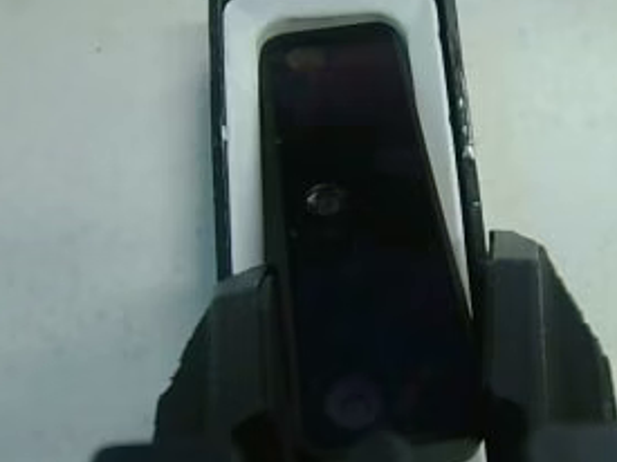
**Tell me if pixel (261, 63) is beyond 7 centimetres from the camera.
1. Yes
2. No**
1

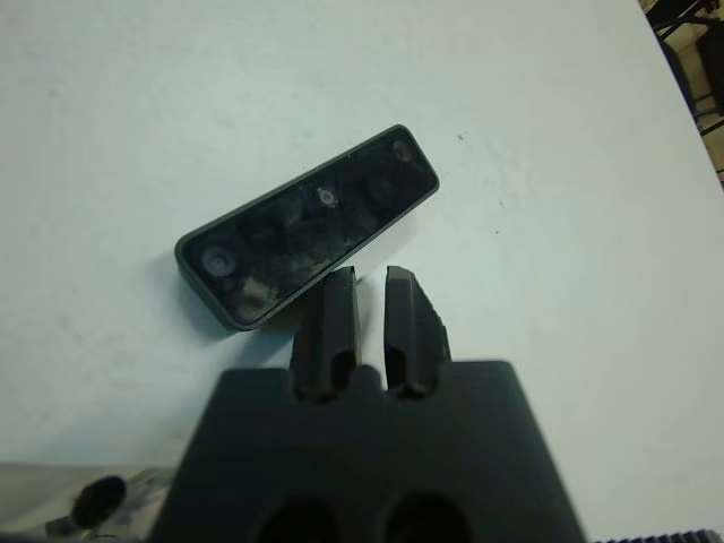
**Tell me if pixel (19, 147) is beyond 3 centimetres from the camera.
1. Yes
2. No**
1

